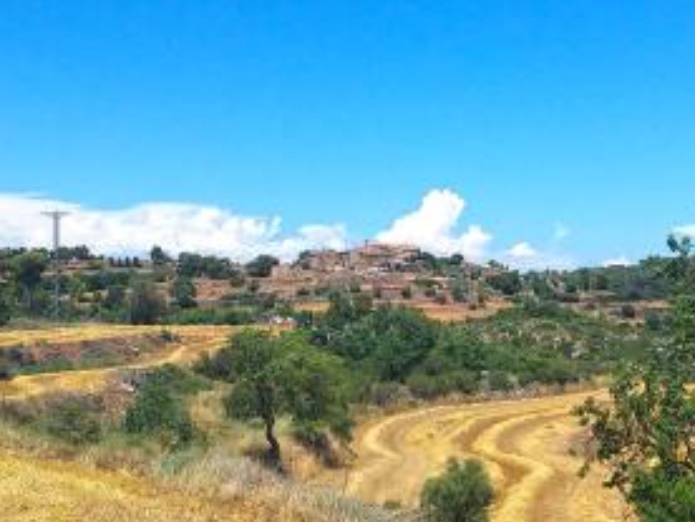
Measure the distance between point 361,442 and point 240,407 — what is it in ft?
35.3

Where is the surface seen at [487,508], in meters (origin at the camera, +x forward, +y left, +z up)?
(41.29, -5.79, -10.17)

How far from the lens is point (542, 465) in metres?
54.4

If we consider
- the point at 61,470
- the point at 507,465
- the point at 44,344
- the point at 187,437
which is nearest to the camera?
the point at 61,470

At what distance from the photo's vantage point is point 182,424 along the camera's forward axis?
4604 cm

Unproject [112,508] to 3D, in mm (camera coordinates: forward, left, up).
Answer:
(16150, 3643, -3851)

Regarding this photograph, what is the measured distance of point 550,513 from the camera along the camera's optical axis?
43611mm

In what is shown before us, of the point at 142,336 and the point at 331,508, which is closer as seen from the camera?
the point at 331,508

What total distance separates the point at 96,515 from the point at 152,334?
65948 millimetres

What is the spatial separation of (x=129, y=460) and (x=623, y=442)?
38.8 ft

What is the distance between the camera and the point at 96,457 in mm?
24643

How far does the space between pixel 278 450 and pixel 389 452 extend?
8449 millimetres

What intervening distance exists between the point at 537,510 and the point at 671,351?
87.1ft

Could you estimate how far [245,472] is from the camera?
888 inches

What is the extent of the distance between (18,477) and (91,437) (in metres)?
20.7

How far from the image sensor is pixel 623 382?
19.1m

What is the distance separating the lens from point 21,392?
164ft

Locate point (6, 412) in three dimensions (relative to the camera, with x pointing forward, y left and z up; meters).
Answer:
(42.88, 13.95, -6.21)

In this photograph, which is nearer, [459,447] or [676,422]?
[676,422]

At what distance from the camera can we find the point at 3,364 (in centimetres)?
5887

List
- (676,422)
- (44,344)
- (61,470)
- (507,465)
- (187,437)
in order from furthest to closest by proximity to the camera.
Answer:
(44,344)
(507,465)
(187,437)
(61,470)
(676,422)

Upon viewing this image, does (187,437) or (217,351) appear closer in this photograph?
(187,437)

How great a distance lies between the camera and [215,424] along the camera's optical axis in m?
52.0
